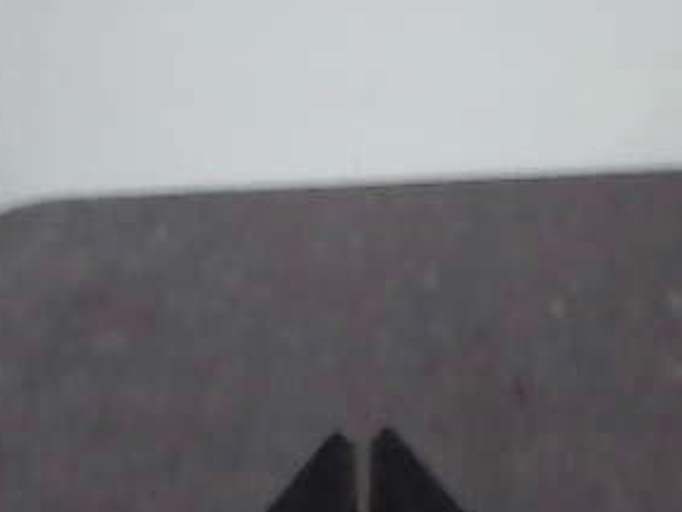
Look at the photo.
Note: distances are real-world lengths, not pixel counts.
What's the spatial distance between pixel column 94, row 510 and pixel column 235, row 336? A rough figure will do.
143 mm

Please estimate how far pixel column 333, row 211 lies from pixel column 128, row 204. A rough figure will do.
Estimated: 146 mm.

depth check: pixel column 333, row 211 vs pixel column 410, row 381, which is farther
Pixel column 333, row 211 is further away.

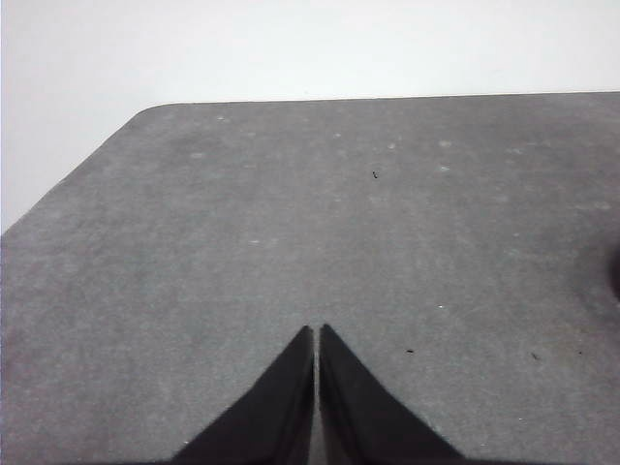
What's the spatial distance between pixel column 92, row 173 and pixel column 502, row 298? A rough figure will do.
434 mm

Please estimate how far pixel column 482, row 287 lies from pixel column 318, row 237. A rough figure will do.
Estimated: 136 mm.

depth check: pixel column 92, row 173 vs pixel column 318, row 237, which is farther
Pixel column 92, row 173 is further away.

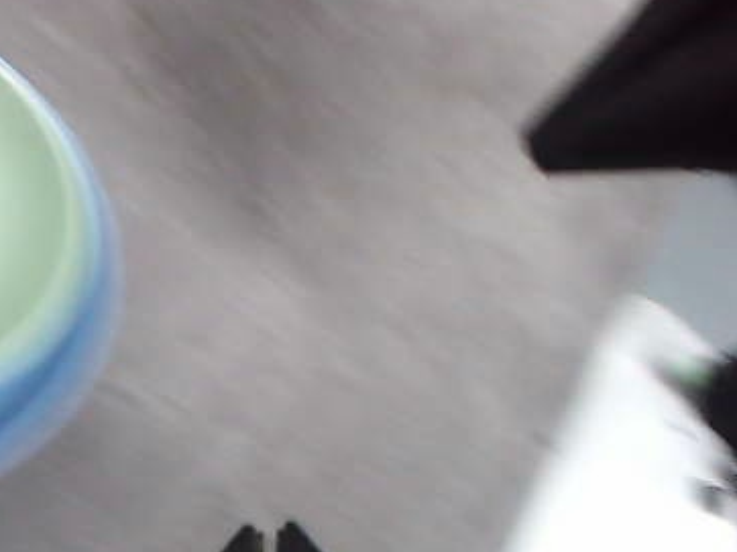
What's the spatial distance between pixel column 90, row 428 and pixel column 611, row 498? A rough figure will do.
263 mm

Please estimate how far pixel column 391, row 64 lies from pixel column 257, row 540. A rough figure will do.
Estimated: 451 mm.

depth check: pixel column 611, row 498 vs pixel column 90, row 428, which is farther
Pixel column 611, row 498 is further away.

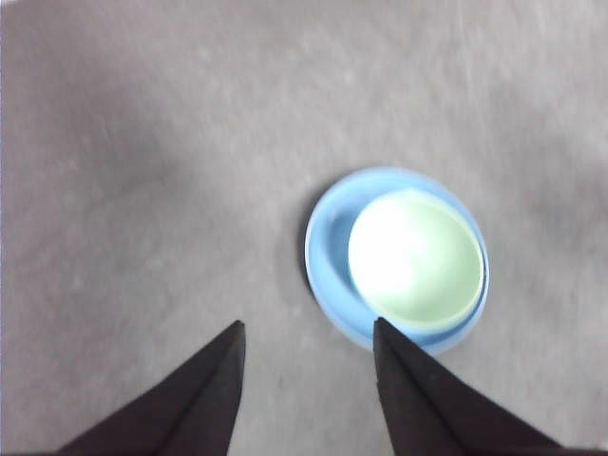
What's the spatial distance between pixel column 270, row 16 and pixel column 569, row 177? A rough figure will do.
439 mm

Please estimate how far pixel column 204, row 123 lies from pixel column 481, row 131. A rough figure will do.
Estimated: 347 mm.

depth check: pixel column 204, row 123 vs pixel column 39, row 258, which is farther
Pixel column 204, row 123 is further away.

